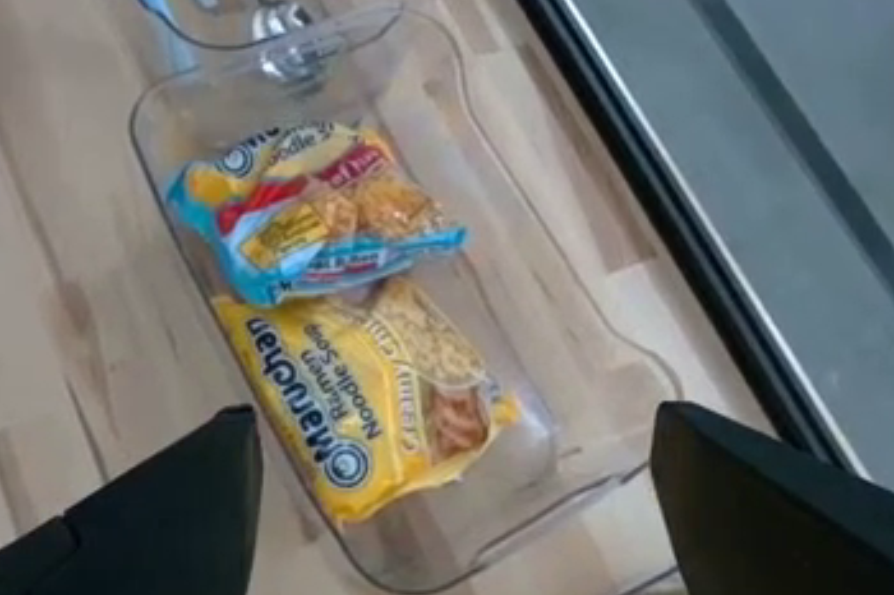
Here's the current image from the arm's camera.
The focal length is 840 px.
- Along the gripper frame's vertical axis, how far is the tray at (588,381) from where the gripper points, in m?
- 0.153 m down
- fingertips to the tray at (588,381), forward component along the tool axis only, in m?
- 0.343 m
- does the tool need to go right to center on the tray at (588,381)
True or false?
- true
